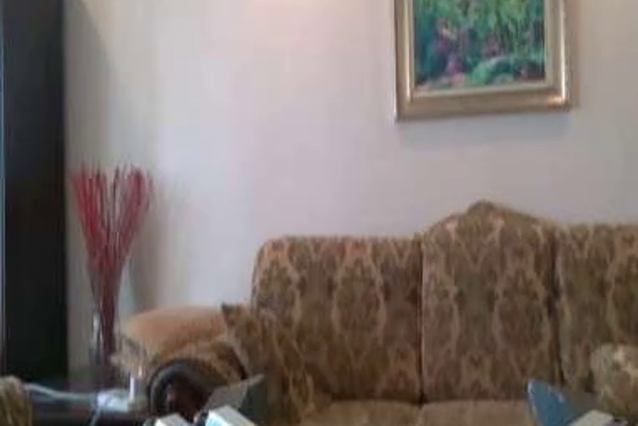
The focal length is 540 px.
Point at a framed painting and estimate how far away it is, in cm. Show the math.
Pixel: (481, 30)
Edge pixels: (397, 23), (566, 18)
Size in the image = √((566 − 397)² + (23 − 18)²) = 169 px
Physical size ≈ 78.9 cm
Depth = focal length × physical size / size in the image = 540 × 78.9 / 169 = 252.1 cm
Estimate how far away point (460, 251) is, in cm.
231.0
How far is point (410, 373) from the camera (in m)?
2.232
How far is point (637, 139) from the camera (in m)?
2.452
